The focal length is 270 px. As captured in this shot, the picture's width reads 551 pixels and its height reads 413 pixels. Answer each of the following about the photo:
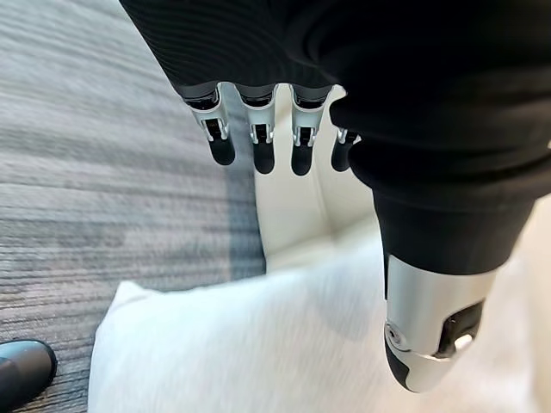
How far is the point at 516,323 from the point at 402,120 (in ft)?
0.479

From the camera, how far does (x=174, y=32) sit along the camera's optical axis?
2.89 inches

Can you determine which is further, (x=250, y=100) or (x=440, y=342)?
(x=250, y=100)

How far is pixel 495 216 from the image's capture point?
50mm

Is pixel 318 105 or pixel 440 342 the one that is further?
pixel 318 105

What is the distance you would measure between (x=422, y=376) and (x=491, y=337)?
0.095m

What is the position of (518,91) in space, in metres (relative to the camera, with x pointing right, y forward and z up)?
(0.039, 0.044, 0.021)

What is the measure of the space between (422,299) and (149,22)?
3.83 inches

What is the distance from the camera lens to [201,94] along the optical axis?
113mm

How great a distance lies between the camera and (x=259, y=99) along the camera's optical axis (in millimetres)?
144

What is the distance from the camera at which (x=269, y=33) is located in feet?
0.234

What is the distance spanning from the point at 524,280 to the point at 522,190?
5.05 inches

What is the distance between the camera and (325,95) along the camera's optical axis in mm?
122

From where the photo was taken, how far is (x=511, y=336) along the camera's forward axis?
133mm

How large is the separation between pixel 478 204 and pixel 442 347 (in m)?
0.038

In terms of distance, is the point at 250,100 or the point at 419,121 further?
the point at 250,100

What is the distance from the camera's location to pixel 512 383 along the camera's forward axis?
12.7cm

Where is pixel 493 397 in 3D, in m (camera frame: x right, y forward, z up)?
(0.102, 0.127, -0.085)

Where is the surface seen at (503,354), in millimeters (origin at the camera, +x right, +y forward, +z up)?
(111, 133, -66)

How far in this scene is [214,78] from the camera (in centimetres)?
9.5

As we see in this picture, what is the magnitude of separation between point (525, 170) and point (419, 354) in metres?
0.049
